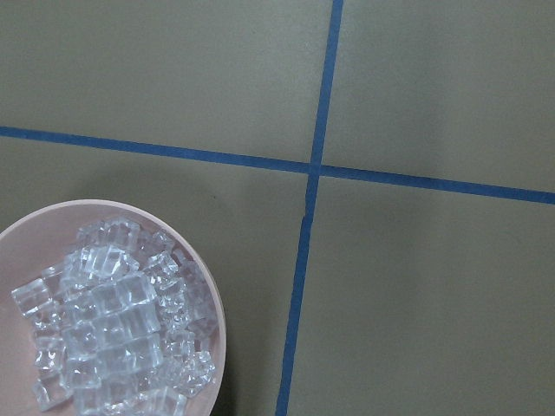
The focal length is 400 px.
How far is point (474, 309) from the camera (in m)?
0.352
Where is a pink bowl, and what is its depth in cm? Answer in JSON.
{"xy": [33, 243], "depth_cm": 31.5}
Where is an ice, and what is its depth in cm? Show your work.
Position in the image: (33, 294)
Edges: (25, 284), (37, 306)
Span in the image = sqrt((37 - 25)^2 + (306 - 284)^2) = 25 px
Actual span ≈ 2.1 cm
Depth = focal length * actual span / span in the image = 400 * 2.1 / 25 = 33.6 cm
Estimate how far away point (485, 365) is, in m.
0.348
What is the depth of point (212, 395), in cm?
27.4
